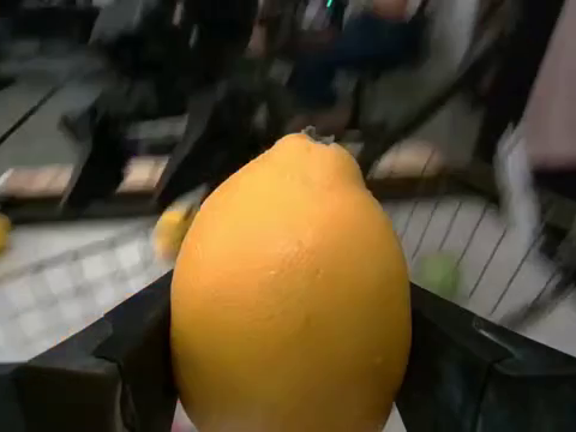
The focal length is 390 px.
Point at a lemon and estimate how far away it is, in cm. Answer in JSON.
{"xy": [292, 294], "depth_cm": 7.0}
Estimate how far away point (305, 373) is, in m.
0.07
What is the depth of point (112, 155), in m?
0.29
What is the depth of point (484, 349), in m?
0.06
